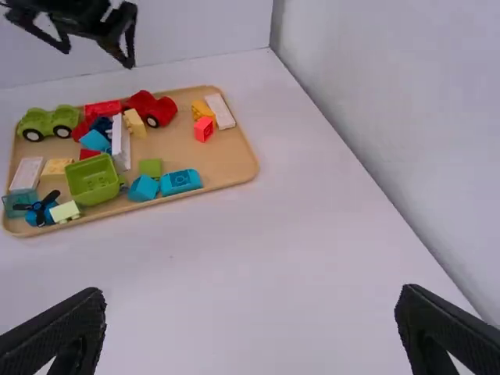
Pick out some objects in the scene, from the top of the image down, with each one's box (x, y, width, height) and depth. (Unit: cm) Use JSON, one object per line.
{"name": "wooden tray", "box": [2, 86, 257, 151], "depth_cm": 52.6}
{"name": "red toy car", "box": [122, 90, 55, 38], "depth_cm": 54.8}
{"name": "white toy block", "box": [205, 93, 31, 37], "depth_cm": 56.9}
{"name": "yellow toy block", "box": [191, 100, 25, 29], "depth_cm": 55.9}
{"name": "red toy block", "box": [84, 100, 38, 16], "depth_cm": 57.7}
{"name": "green toy car", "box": [16, 105, 64, 37], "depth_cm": 51.9}
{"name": "yellow toy block", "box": [123, 109, 24, 29], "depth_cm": 53.3}
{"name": "white toy block", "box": [112, 113, 19, 58], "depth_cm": 48.3}
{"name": "red toy block", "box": [71, 114, 27, 28], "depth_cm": 52.5}
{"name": "red toy block", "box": [194, 116, 19, 27], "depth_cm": 52.5}
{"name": "blue toy block", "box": [80, 130, 31, 22], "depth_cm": 49.9}
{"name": "red toy block", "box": [80, 148, 21, 13], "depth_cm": 48.4}
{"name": "white toy block", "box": [9, 157, 35, 35], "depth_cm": 46.5}
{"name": "yellow toy block", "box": [41, 158, 32, 21], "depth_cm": 47.0}
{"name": "green toy block", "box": [139, 159, 23, 21], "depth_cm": 47.6}
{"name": "blue toy block", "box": [160, 169, 43, 27], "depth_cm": 46.5}
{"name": "blue toy block", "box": [127, 174, 32, 28], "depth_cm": 44.7}
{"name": "blue toy block", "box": [2, 189, 36, 30], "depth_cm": 43.9}
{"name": "blue toy helicopter", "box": [12, 190, 48, 37], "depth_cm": 41.5}
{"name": "yellow toy block", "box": [49, 201, 31, 23], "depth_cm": 41.1}

